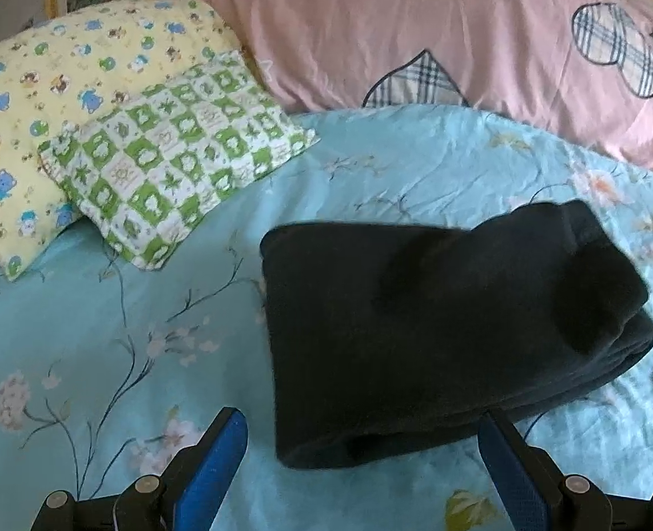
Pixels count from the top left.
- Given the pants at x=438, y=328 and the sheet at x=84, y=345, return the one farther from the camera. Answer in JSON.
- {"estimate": "sheet"}
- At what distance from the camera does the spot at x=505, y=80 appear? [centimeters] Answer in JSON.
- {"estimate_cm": 45.6}
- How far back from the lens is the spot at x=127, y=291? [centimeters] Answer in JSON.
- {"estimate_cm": 31.0}
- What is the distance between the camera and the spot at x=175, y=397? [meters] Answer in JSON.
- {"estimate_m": 0.207}
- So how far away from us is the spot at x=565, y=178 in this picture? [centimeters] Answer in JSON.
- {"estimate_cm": 40.3}
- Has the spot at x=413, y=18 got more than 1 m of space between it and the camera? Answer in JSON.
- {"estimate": false}
